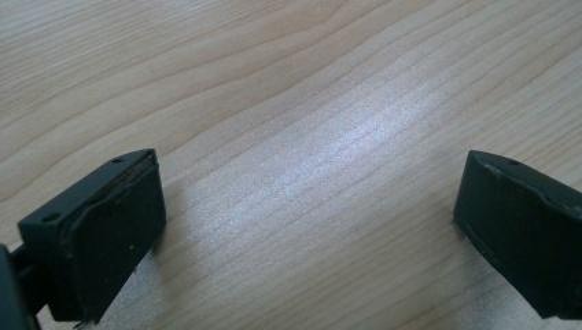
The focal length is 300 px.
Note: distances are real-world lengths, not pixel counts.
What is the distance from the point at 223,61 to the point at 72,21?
2.75 inches

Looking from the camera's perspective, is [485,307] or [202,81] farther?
[202,81]

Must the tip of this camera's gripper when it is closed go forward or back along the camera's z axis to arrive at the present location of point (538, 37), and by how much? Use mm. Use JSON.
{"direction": "forward", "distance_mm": 21}

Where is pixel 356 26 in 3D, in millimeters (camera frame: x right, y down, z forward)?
(29, -61, 132)

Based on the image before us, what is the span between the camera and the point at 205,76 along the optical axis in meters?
0.120

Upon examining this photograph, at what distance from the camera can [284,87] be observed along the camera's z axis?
119 millimetres

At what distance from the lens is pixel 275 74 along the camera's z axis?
4.78 inches

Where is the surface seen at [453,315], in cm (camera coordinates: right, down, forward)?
(5.1, 4.7, 9.3)

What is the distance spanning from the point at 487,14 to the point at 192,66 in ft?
0.445

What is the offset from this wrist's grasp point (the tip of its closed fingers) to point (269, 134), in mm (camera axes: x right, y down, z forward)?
(-18, -14, 0)

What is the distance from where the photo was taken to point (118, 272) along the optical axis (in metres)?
0.063

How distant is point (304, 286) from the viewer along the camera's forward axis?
0.308ft

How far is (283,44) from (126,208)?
0.093 metres

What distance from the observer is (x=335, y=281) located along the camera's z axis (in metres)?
0.095

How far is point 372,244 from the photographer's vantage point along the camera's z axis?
0.099 m

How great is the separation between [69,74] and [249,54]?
0.072m

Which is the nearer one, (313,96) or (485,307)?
(485,307)

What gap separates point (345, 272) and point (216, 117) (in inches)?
2.85

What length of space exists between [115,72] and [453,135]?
13.6 centimetres

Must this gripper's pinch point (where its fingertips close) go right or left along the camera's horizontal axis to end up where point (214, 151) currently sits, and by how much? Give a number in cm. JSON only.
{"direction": "left", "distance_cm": 3.8}

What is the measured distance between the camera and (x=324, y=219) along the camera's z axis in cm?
10.2

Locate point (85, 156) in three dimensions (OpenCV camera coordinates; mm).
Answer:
(-74, -3, 107)

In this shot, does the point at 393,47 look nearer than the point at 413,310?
No

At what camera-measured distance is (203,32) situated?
0.421 ft

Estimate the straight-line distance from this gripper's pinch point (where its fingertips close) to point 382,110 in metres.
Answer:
0.035
